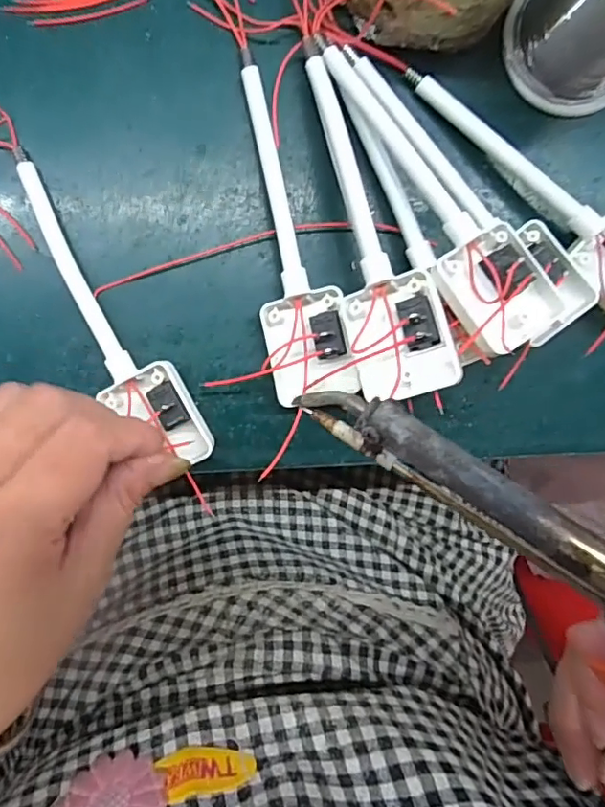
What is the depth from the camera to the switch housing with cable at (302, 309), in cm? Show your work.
Edges: (248, 56), (309, 391)
True size across the view ≈ 15.0 cm
Size in the image = √((309 − 248)² + (391 − 56)²) = 341 px
Focal length ≈ 540 px
Depth = focal length × true size / size in the image = 540 × 15.0 / 341 = 23.8 cm
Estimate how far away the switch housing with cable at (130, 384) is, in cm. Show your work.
Edges: (17, 174), (210, 455)
True size across the view ≈ 15.0 cm
Size in the image = √((210 − 17)² + (455 − 174)²) = 341 px
Depth = focal length × true size / size in the image = 540 × 15.0 / 341 = 23.8 cm
